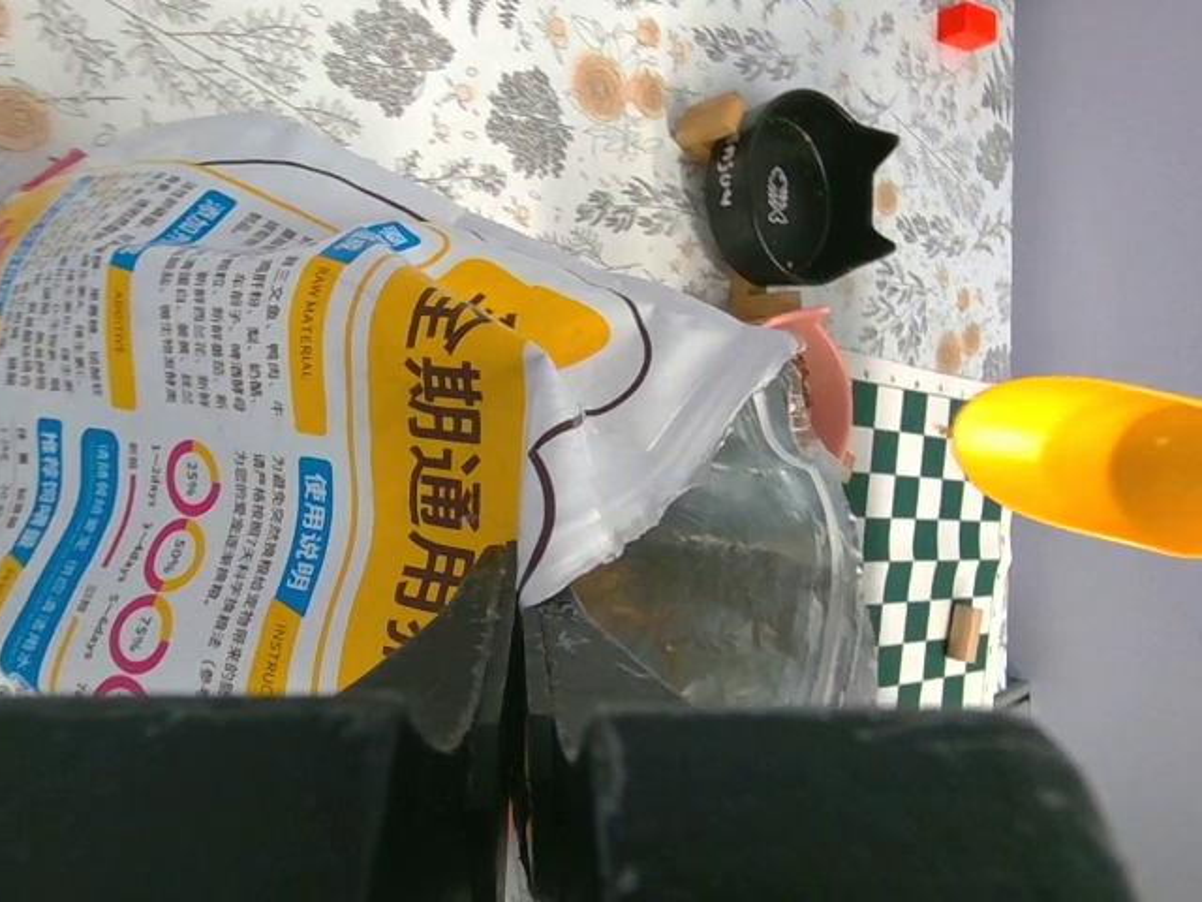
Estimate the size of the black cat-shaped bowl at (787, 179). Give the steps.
Actual size ≈ 12.6 cm
Edge pixels: (801, 91), (801, 284)
Size in pixels = 284 − 91 = 193 px
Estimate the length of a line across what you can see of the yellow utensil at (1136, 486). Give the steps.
Actual size ≈ 5.8 cm
Edge pixels: (1125, 541), (1156, 392)
Size in pixels = √((1156 − 1125)² + (541 − 392)²) = 152 px
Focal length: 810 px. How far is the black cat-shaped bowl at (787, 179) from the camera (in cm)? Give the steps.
Depth = focal length × actual size ÷ size in pixels = 810 × 12.6 ÷ 193 = 52.9 cm
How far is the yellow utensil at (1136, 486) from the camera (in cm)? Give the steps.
Depth = focal length × actual size ÷ size in pixels = 810 × 5.8 ÷ 152 = 30.9 cm
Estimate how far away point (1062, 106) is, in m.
0.751
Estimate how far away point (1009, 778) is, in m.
0.032
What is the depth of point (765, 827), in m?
0.031
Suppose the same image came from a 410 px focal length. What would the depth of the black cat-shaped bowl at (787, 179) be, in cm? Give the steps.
Depth = focal length × actual size ÷ size in pixels = 410 × 12.6 ÷ 193 = 26.8 cm
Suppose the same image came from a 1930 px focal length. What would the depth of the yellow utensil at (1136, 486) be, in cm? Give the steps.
Depth = focal length × actual size ÷ size in pixels = 1930 × 5.8 ÷ 152 = 73.6 cm
